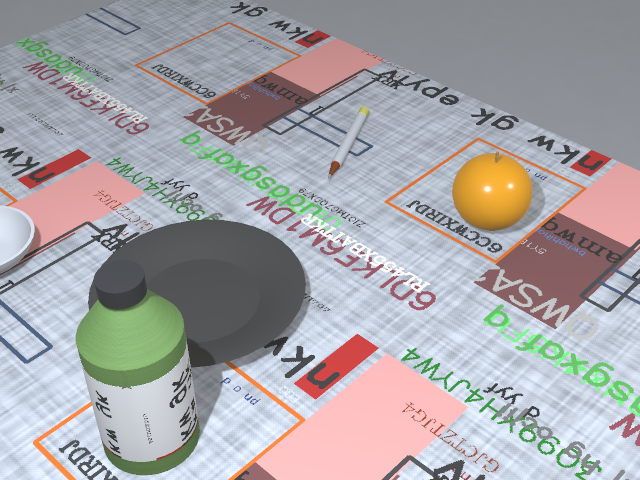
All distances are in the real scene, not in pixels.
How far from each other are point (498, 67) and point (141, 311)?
2.393 m

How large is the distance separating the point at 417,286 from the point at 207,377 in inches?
7.56

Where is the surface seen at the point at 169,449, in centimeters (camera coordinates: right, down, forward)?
(-10.0, 14.0, 61.3)

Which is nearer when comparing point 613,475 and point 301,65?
point 613,475

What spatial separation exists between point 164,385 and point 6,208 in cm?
31.7

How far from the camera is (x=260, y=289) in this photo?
2.480ft

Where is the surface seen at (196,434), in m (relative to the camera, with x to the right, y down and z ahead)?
(-0.086, 0.135, 0.638)

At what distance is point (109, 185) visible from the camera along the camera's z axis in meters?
0.877

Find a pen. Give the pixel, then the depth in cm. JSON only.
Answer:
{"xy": [348, 140], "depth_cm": 91.3}

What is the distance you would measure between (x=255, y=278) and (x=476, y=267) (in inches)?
7.37

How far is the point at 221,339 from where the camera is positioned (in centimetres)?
71.2

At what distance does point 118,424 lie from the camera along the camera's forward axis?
0.590 meters

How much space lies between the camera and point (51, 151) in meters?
0.922

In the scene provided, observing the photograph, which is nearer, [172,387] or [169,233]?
[172,387]

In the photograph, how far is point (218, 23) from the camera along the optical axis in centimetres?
113.1

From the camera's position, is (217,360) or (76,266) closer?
(217,360)

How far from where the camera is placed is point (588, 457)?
629 mm

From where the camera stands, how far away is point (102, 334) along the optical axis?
0.556 meters

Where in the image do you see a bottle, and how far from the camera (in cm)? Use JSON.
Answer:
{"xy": [138, 373], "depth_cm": 55.9}
